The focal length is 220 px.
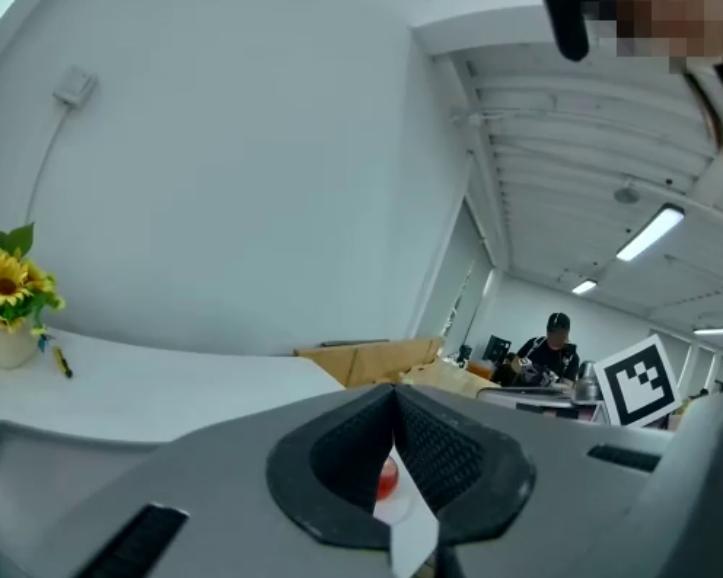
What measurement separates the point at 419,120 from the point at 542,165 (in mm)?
1460

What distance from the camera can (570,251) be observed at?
2528mm

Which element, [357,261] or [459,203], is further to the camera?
[459,203]

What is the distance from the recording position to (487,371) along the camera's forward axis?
2.57 meters

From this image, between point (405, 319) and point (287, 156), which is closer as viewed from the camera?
point (287, 156)

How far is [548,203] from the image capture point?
6.231 ft

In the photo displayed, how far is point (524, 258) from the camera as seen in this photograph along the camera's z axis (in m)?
3.73

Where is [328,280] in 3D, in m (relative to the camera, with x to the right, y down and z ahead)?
(-0.142, -0.038, 0.950)

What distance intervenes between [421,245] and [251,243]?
1.12 metres

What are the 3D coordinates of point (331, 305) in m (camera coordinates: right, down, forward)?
(-0.138, 0.074, 1.010)

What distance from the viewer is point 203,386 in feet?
1.31

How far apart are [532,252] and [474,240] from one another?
1541 mm

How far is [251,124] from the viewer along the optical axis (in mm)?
520

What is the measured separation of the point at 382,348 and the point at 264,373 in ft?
2.96

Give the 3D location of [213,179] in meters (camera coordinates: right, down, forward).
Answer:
(-0.416, -0.295, 0.517)

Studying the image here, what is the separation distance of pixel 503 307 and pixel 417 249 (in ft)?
12.82

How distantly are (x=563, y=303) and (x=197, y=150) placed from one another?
5.61 meters

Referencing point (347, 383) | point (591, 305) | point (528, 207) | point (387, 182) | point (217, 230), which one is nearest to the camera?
point (217, 230)

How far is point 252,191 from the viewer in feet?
1.99

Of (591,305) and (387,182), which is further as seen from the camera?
(591,305)

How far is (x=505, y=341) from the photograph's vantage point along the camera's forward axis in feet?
13.24

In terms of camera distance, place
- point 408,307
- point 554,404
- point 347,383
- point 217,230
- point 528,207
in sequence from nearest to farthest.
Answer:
1. point 554,404
2. point 217,230
3. point 347,383
4. point 408,307
5. point 528,207

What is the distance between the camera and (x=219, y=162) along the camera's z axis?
1.668ft
